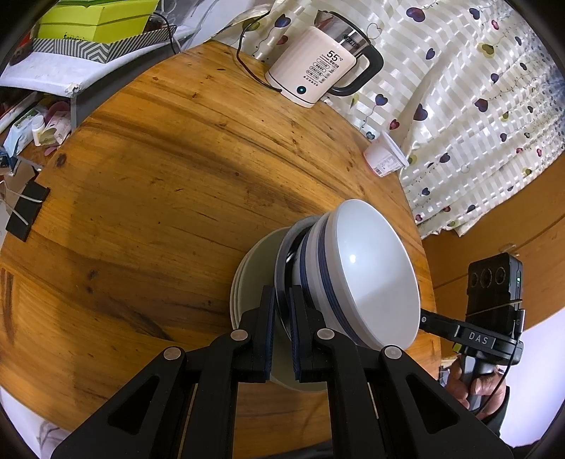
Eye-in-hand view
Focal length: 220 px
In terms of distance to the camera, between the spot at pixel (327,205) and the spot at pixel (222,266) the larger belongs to the spot at pixel (327,205).
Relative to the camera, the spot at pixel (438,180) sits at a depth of 851 millimeters.
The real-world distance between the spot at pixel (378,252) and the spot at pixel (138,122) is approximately 278 millimeters.
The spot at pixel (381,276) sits 170 millimeters from the camera.
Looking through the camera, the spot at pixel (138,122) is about 175 millimeters away.
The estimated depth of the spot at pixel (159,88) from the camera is 209 millimeters.
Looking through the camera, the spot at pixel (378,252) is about 175 millimeters away.
